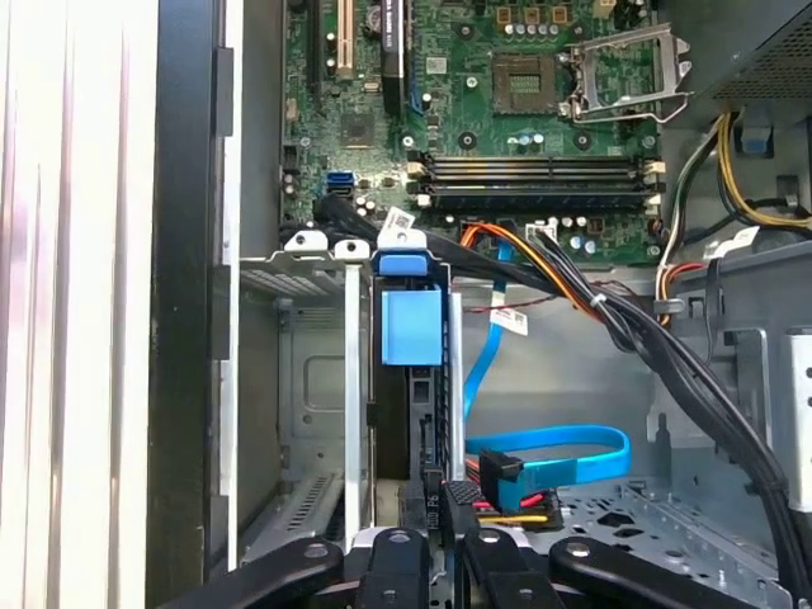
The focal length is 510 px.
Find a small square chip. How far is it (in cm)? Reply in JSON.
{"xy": [357, 126], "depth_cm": 32.9}
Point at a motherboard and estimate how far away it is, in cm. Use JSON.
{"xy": [429, 114], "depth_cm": 33.0}
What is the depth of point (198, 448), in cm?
16.1
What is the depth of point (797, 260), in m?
0.214
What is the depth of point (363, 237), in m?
0.267
